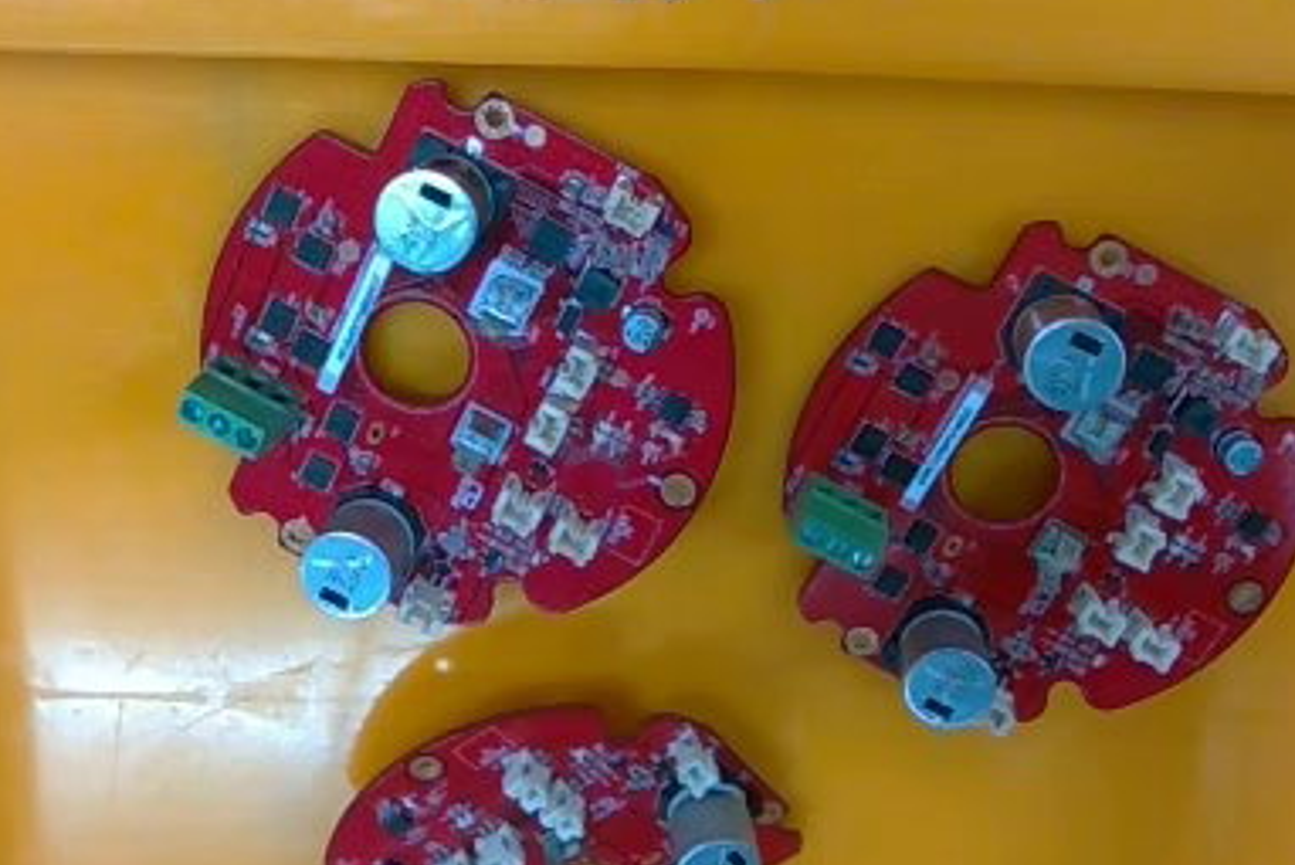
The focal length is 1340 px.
> How far is the round red circuit board at (581, 418) from where the picture was taken?
23 cm
> narrower than 4 cm, the round red circuit board at (581, 418)? Write 1 for yes and 0 for no.
0
